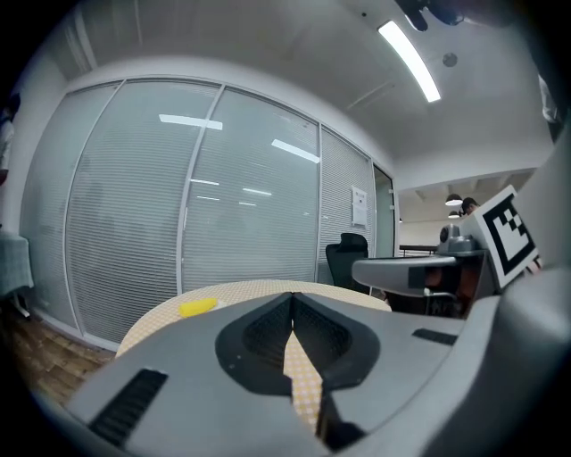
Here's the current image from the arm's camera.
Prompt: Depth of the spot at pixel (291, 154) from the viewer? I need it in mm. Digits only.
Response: 1088

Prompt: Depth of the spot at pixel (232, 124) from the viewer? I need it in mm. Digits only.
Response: 852

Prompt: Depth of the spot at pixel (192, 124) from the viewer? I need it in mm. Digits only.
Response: 711

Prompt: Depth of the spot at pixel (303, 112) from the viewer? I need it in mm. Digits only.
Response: 1131

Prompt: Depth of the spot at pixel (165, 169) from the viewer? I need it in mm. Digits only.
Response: 652

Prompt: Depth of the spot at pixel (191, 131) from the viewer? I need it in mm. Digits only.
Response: 713

